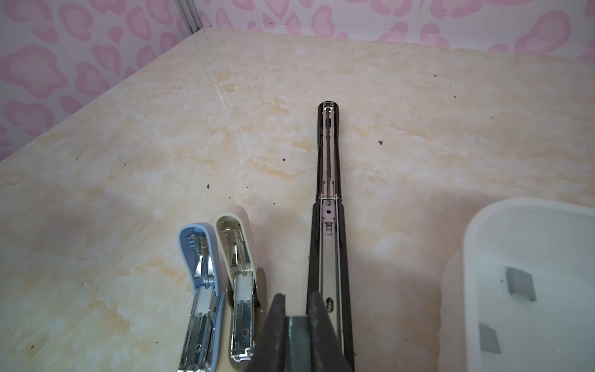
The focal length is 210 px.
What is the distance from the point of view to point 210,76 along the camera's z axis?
1.370ft

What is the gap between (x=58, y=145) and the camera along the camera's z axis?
34.8 cm

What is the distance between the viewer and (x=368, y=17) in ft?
1.39

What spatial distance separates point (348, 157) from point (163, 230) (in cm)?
22.7

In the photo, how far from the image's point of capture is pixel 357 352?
0.15m

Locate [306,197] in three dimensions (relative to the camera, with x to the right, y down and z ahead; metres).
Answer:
(0.012, 0.013, 0.232)

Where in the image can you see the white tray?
[476,244]

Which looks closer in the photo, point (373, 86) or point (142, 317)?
point (142, 317)

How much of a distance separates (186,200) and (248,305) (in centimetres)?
14.9

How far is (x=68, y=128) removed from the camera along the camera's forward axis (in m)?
0.37

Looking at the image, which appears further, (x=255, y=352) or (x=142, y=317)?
(x=142, y=317)

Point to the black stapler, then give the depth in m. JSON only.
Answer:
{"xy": [328, 257], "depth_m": 0.166}

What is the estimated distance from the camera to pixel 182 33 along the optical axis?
2.038 feet

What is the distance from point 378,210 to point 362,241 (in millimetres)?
37

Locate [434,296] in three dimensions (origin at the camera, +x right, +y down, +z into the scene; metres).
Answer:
(0.110, 0.082, 0.166)

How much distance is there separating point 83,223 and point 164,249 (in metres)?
0.12

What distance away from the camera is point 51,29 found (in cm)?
40.8

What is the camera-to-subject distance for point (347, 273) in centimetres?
16.3
